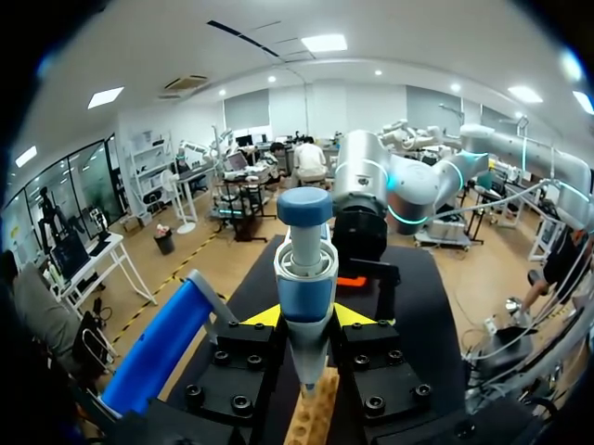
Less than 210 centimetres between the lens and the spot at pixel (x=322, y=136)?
No.
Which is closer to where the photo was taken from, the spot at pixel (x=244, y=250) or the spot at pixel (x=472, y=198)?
The spot at pixel (x=244, y=250).
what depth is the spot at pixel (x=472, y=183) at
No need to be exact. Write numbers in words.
One hundred seventy-three centimetres.
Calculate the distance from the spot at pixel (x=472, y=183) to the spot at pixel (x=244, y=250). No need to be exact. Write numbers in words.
Two hundred ninety centimetres.
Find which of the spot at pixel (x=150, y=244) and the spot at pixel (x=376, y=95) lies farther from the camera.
The spot at pixel (x=376, y=95).
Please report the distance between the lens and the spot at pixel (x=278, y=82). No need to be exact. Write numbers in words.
Three hundred eighty-three centimetres.
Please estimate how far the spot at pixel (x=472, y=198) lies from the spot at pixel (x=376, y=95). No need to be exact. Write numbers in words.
Three hundred forty-nine centimetres.
